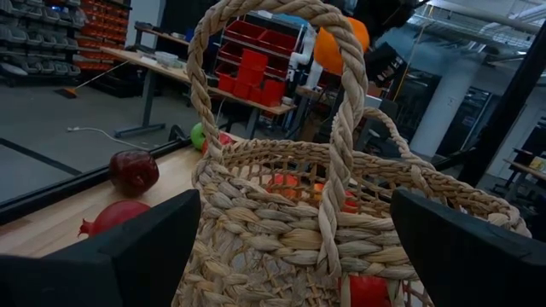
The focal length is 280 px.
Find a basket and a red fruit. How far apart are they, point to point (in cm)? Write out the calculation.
Basket: pixel (281, 246), depth: about 13.8 cm
Red fruit: pixel (133, 165), depth: about 44.6 cm
Offset in the image plane: about 23.5 cm
Depth offset = 44.6 - 13.8 = 30.8 cm
Straight-line distance = sqrt(offset in the image plane^2 + depth offset^2) = sqrt(23.5^2 + 30.8^2) = 38.7 cm
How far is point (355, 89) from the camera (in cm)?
13.4
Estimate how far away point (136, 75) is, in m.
4.33
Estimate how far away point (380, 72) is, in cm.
44.0
